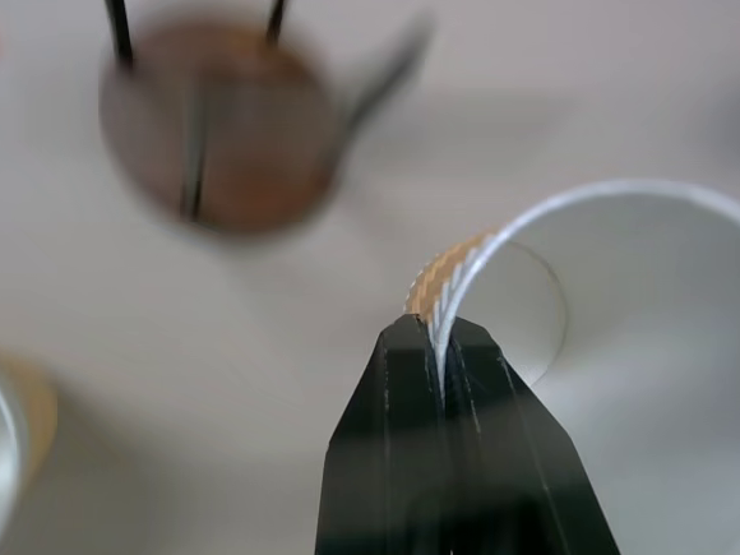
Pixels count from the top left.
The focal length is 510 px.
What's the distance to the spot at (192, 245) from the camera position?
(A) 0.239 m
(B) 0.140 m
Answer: (A)
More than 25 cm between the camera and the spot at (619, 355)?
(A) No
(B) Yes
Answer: (A)
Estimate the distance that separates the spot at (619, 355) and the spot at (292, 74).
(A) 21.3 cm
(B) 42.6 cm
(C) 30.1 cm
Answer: (A)
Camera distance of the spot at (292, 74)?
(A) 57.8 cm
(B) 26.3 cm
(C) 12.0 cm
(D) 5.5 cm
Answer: (B)
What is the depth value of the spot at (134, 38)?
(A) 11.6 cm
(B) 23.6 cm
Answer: (B)
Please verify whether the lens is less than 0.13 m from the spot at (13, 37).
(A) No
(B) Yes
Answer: (A)
